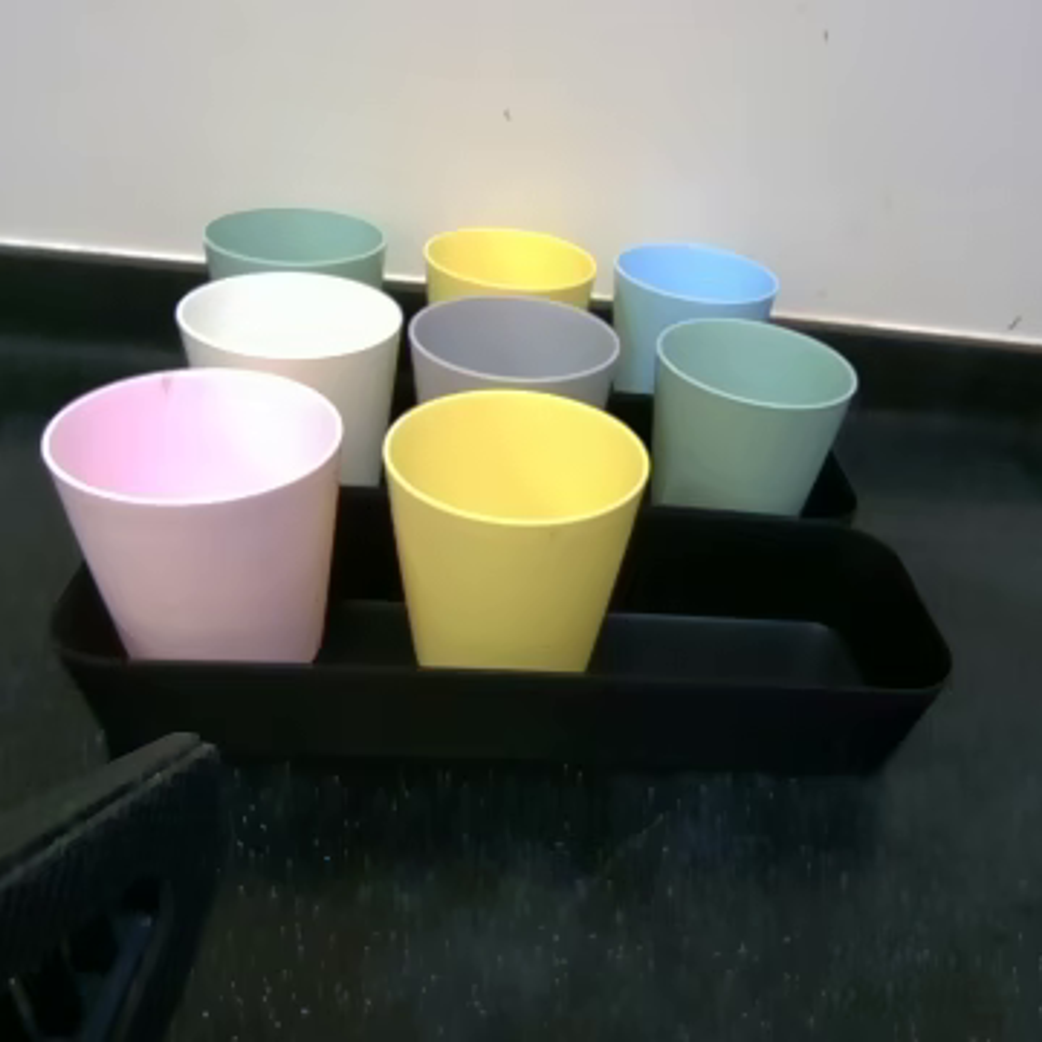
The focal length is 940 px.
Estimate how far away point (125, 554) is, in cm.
24.5
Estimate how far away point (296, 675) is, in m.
0.260
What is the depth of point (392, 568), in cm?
34.0
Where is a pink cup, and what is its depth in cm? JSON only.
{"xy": [198, 507], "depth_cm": 23.7}
